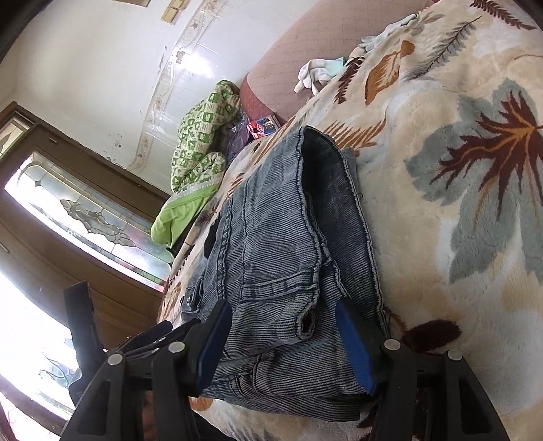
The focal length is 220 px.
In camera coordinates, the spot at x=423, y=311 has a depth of 8.0 cm.
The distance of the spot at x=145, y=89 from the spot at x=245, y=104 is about 66.9 cm.
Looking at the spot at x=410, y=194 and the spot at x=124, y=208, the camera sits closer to the spot at x=410, y=194.
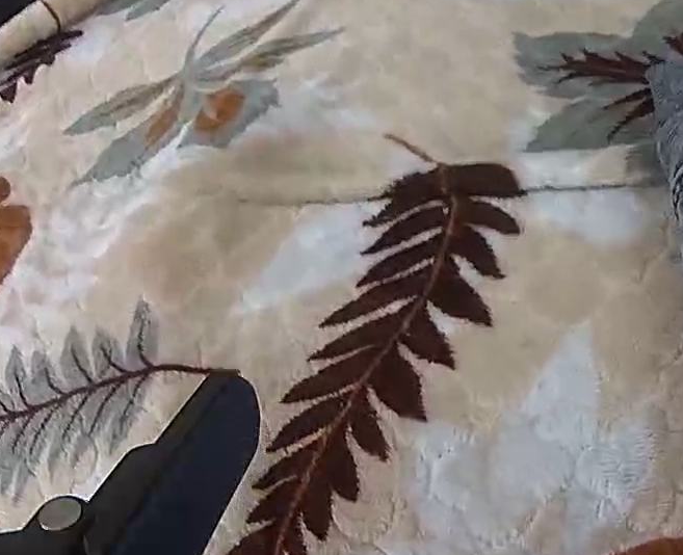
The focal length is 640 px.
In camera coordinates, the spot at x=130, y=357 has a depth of 24.3 cm.
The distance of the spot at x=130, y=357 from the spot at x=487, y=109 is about 18.4 cm.
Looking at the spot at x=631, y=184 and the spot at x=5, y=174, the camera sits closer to the spot at x=631, y=184.
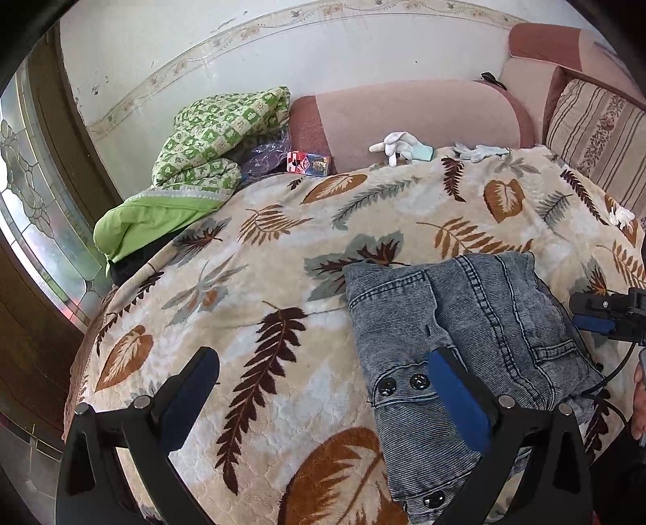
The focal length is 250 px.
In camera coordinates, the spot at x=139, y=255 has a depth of 46.2 cm.
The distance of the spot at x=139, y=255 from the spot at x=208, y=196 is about 21.7 cm.
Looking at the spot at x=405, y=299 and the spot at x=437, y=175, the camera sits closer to the spot at x=405, y=299.
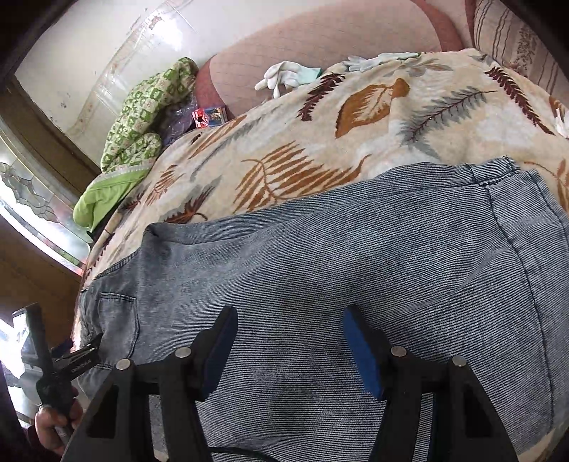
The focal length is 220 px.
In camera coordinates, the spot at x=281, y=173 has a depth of 23.3 cm.
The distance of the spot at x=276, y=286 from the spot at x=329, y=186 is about 10.4 cm.
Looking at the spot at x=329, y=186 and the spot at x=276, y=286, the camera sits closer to the spot at x=276, y=286.
